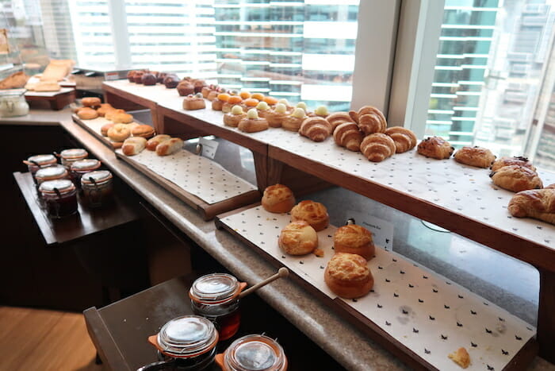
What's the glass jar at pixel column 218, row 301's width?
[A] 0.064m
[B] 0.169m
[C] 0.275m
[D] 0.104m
[D] 0.104m
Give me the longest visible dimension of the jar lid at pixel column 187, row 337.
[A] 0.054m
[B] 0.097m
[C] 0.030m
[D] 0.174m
[B] 0.097m
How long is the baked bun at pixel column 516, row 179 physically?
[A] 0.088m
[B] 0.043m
[A] 0.088m
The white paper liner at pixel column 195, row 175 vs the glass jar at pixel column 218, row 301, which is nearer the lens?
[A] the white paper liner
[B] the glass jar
[B] the glass jar
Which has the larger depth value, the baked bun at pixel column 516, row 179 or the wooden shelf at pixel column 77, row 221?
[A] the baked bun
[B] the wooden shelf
[B] the wooden shelf
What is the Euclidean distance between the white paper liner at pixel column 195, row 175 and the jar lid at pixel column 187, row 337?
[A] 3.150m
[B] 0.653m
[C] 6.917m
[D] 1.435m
[B] 0.653m
